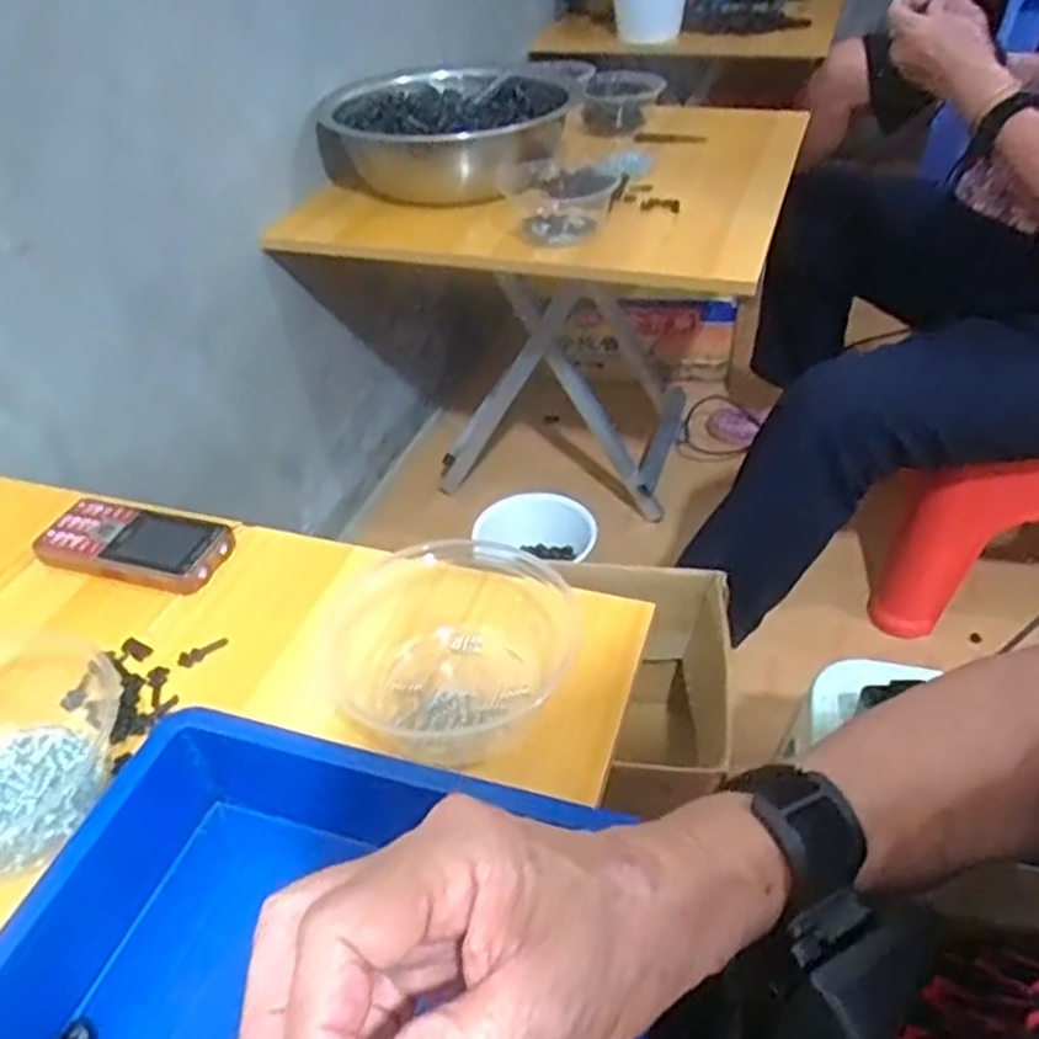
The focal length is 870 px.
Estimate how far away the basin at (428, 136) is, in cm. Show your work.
Endpoints: (319, 137), (564, 126)
True span ≈ 32.7 cm
Span in the image = √((564 − 319)² + (137 − 126)²) = 245 px
Depth = focal length × true span / span in the image = 870 × 32.7 / 245 = 116.1 cm
